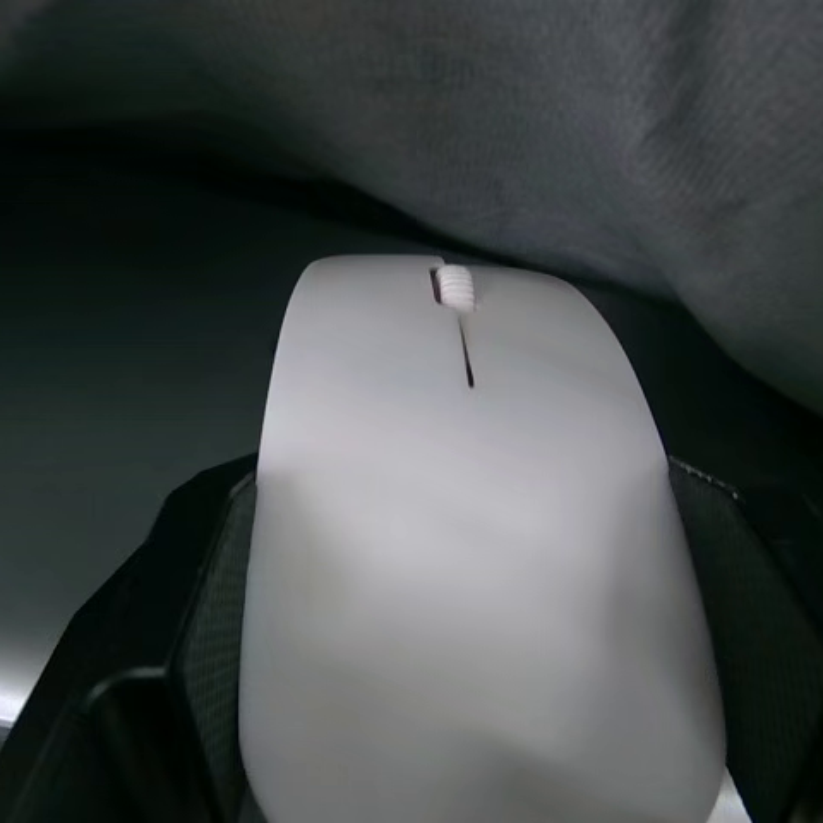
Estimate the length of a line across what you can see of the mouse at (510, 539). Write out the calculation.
True span ≈ 5.1 cm
Endpoints: (252, 539), (684, 539)
Span in pixels = 684 - 252 = 432 px
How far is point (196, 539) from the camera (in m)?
0.069
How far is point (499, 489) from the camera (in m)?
0.081
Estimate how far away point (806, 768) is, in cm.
6.1
